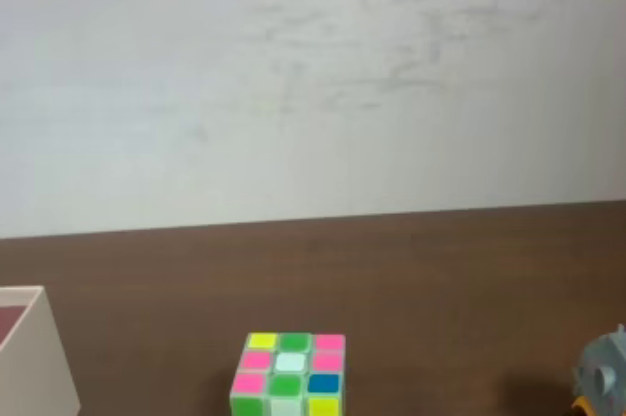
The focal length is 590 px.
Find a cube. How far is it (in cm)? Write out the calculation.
Location: (288, 389)
Edge pixels: (230, 405), (342, 405)
Size in the image = 342 - 230 = 112 px
True size: about 5.6 cm
Depth = focal length * true size / size in the image = 590 * 5.6 / 112 = 29.5 cm
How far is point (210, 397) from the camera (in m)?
0.385
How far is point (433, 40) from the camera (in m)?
0.541
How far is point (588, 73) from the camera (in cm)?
55.2
